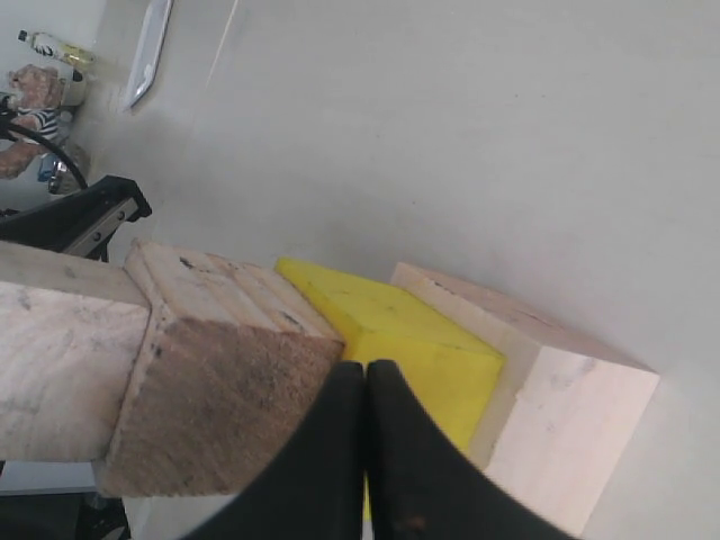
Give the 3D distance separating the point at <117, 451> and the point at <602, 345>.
About 7.4 inches

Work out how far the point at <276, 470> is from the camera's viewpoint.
About 3.0 inches

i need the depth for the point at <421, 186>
About 14.1 inches

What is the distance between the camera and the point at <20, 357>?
About 4.7 inches

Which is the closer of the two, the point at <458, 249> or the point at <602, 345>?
The point at <602, 345>

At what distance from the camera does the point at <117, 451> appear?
About 5.1 inches

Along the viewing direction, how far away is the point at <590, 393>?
About 7.6 inches

